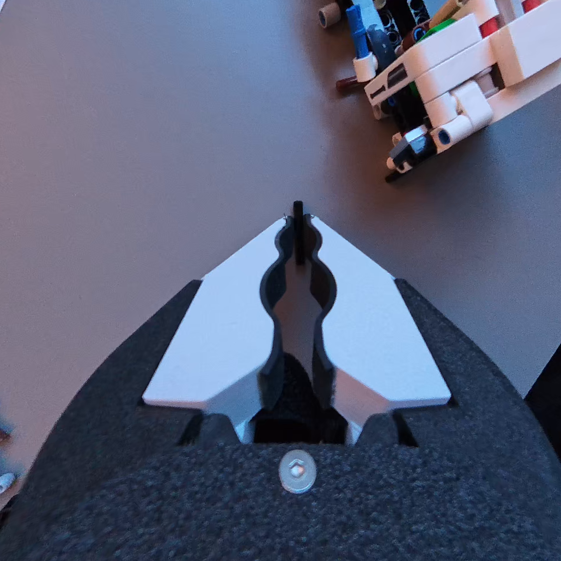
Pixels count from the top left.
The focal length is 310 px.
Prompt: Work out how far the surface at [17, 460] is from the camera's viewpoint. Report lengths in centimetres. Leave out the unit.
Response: 16.2

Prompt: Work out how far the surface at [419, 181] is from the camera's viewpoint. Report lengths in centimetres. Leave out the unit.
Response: 15.3

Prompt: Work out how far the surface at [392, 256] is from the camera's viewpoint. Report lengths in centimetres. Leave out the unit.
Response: 16.0

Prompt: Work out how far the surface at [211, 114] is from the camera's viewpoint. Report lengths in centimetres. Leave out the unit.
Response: 13.8

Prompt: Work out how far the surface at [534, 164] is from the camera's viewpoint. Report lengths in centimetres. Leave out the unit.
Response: 15.7

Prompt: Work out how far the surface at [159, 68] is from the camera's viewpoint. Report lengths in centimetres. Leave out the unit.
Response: 13.3

